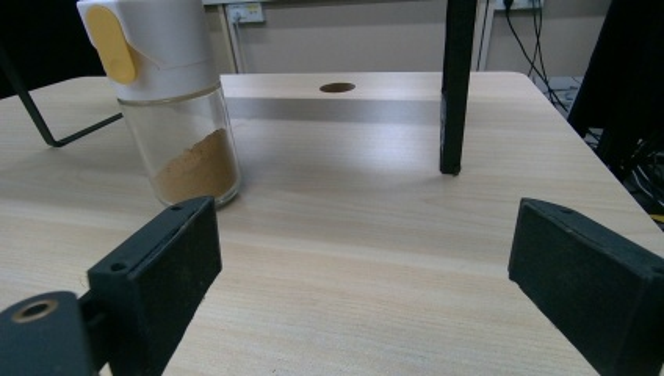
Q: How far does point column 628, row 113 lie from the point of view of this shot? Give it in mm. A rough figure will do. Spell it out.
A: One thousand thirty-five millimetres
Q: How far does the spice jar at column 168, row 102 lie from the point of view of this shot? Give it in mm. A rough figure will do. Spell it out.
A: Two hundred twenty-nine millimetres
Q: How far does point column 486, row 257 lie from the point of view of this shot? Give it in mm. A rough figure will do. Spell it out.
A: Two hundred fifteen millimetres
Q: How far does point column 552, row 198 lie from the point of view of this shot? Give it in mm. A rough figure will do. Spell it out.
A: Two hundred sixty-six millimetres
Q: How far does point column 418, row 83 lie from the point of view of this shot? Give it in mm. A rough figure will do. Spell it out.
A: Five hundred fifty-four millimetres
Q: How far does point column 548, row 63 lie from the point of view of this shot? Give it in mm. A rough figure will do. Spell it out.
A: One thousand two hundred ninety-three millimetres
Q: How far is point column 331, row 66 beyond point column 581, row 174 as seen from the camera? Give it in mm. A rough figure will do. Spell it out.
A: One thousand two hundred fifteen millimetres
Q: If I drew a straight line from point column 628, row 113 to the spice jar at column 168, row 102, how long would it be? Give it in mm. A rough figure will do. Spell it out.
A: One thousand three hundred eleven millimetres
